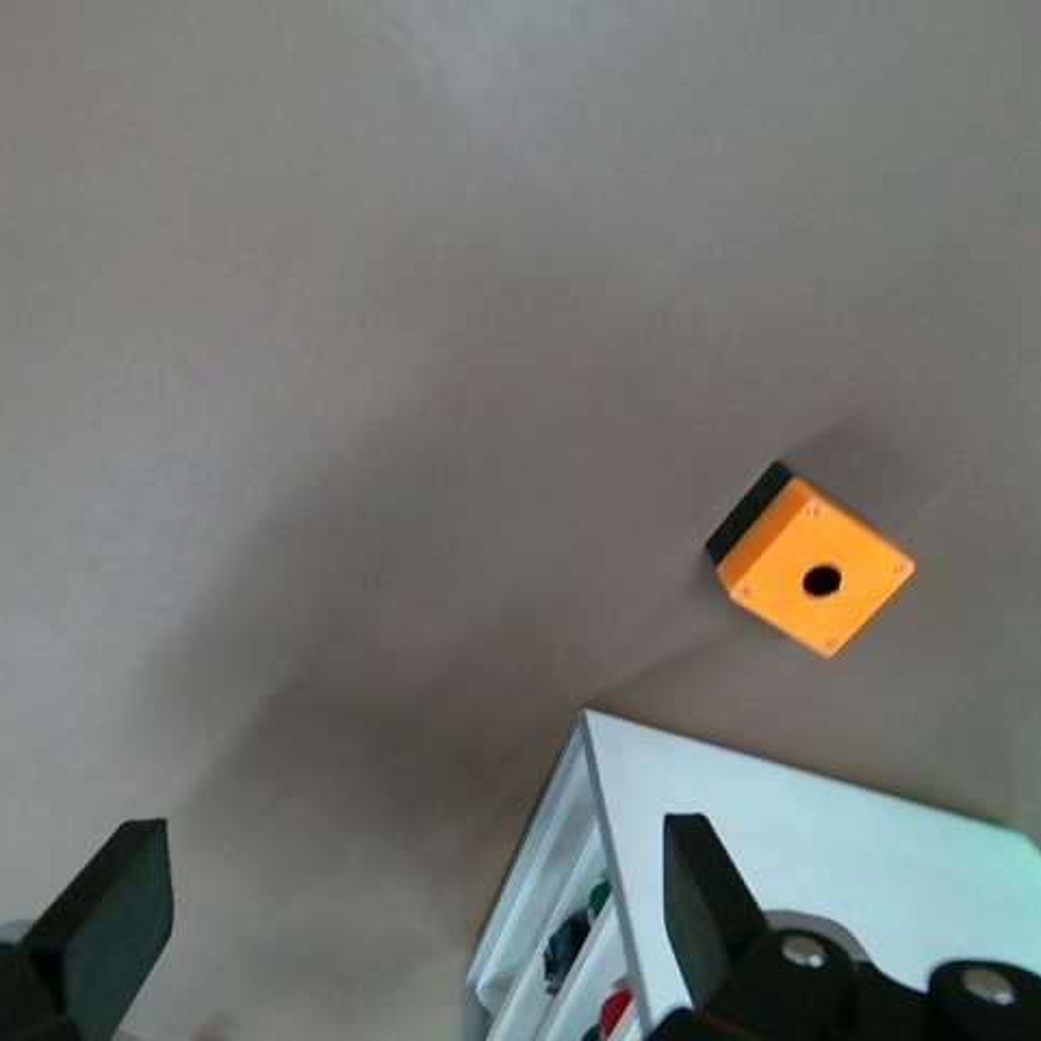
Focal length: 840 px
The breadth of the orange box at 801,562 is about 3.8 in.
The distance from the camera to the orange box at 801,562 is 18.1 in.
